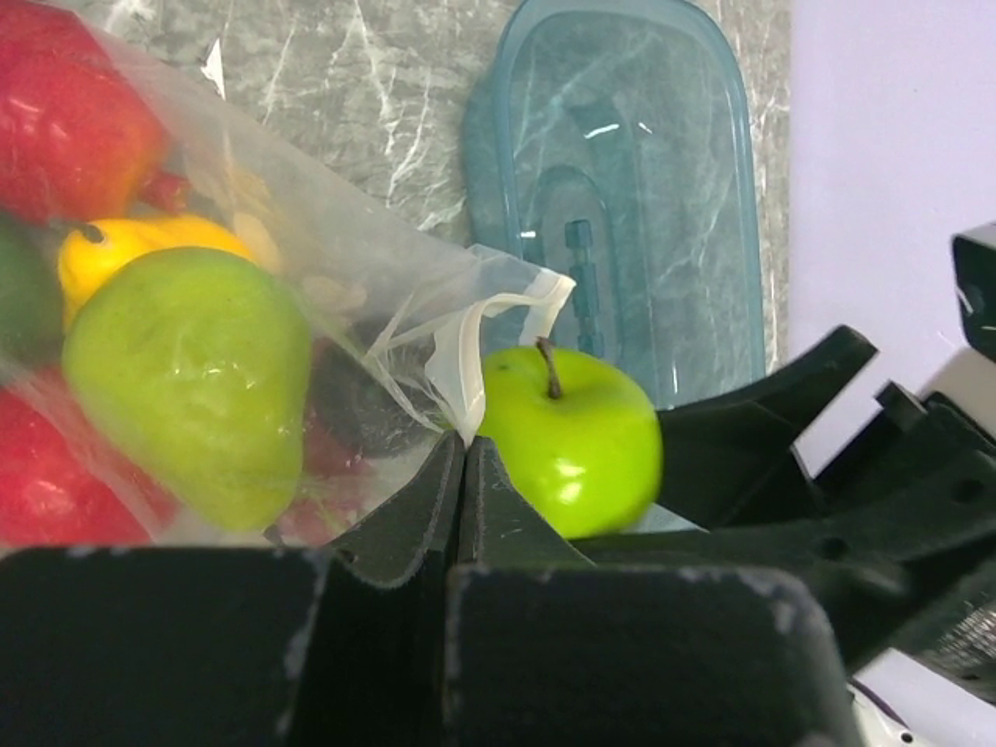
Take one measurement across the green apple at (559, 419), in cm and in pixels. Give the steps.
Actual size: about 7.0 cm
Endpoints: (493, 353), (647, 508)
Apparent size = sqrt((647 - 493)^2 + (508 - 353)^2) = 218 px
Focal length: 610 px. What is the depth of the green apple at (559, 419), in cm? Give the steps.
Depth = focal length * actual size / apparent size = 610 * 7.0 / 218 = 19.6 cm
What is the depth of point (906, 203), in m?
0.63
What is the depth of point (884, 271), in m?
0.65
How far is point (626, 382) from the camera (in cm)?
21.1
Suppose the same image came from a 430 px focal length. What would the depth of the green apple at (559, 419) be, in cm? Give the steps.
Depth = focal length * actual size / apparent size = 430 * 7.0 / 218 = 13.8 cm
